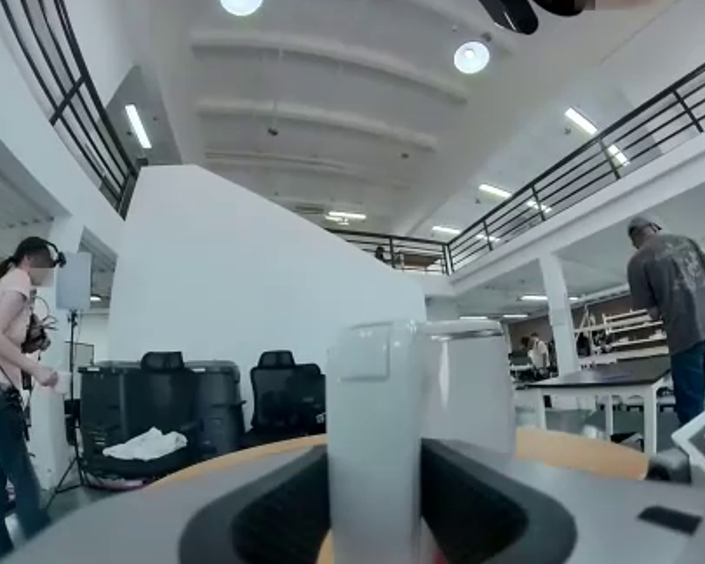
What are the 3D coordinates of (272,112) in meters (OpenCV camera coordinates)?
(-1.805, -3.795, 5.387)

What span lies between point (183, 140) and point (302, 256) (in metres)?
3.91

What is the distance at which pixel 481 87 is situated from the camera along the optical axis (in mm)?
5006

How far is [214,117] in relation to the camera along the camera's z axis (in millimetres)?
5335

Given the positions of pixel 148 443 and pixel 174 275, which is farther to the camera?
pixel 174 275

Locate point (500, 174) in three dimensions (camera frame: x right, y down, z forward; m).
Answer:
(3.996, -3.061, 6.475)

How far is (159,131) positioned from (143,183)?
6.491ft

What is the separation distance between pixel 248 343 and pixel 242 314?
0.35 meters

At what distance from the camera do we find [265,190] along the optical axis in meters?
7.95

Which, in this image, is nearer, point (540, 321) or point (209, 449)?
point (209, 449)

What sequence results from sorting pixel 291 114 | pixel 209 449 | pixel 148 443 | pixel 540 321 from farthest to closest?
1. pixel 540 321
2. pixel 291 114
3. pixel 209 449
4. pixel 148 443

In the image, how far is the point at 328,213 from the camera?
8.73 meters

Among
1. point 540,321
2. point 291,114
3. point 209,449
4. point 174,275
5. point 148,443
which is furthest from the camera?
point 540,321

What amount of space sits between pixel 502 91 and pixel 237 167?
675.0 cm

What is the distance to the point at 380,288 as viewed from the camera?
3698 millimetres

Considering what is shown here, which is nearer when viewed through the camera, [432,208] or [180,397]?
[180,397]

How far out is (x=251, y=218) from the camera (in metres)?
3.37

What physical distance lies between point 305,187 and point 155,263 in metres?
5.92

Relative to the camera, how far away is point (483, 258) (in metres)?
5.08

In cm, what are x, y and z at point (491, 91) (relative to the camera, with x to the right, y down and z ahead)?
(294.5, -432.5, 480.2)

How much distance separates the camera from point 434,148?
6671 millimetres

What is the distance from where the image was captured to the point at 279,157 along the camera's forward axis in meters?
6.67

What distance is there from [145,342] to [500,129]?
24.009 feet
